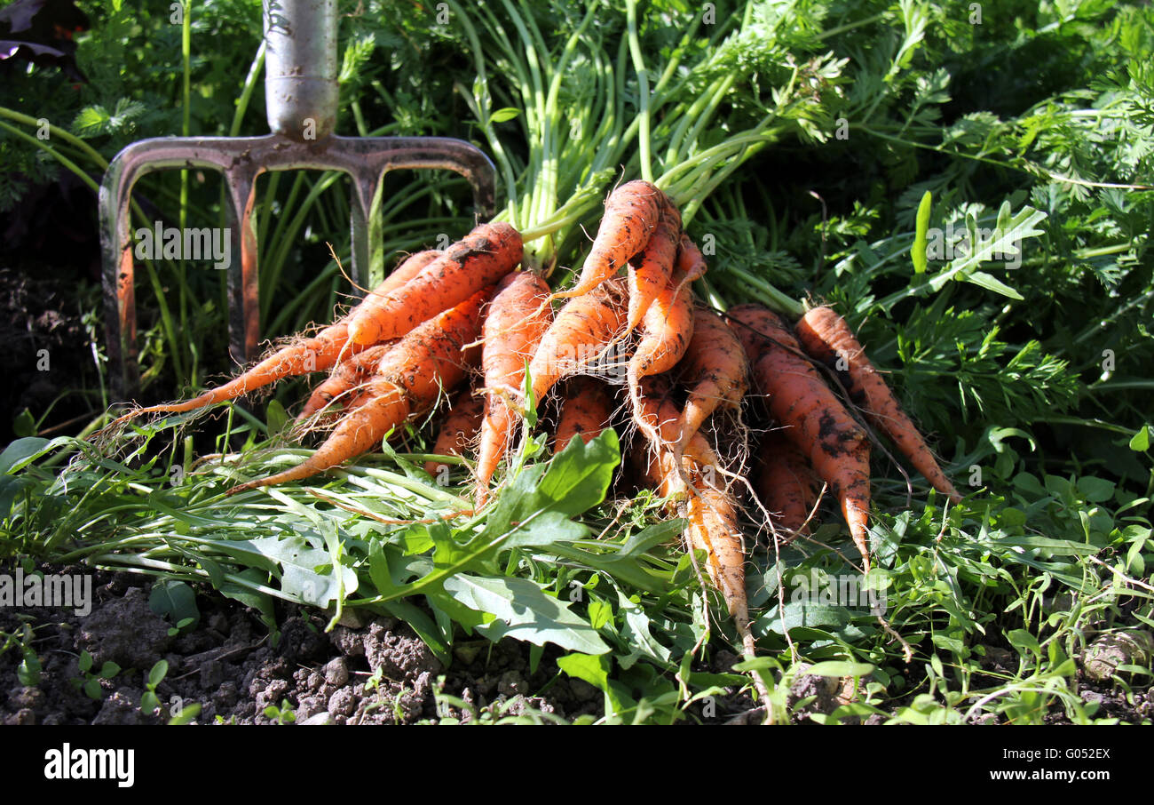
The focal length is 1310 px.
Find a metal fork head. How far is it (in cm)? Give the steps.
Location: (241, 214)
Edge pixels: (105, 269), (469, 145)
Size in the image = √((469 - 105)² + (269 - 145)²) = 385 px
Real size ≈ 19.0 cm
Depth = focal length × real size / size in the image = 1310 × 19.0 / 385 = 64.6 cm
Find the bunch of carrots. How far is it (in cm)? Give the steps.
Location: (568, 347)
Edge pixels: (123, 417), (926, 446)
Size in the image = √((926 - 123)² + (446 - 417)²) = 804 px
Real size ≈ 35.1 cm
Depth = focal length × real size / size in the image = 1310 × 35.1 / 804 = 57.2 cm
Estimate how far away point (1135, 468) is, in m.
0.622
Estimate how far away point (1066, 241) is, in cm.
62.8
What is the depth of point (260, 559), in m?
0.481
